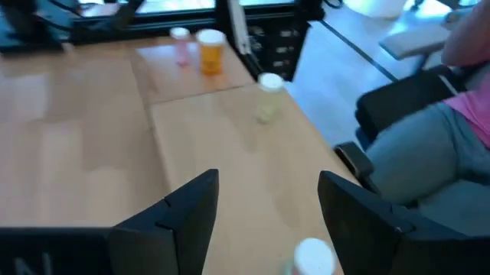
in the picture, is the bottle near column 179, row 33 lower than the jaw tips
no

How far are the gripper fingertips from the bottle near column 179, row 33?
40.5cm

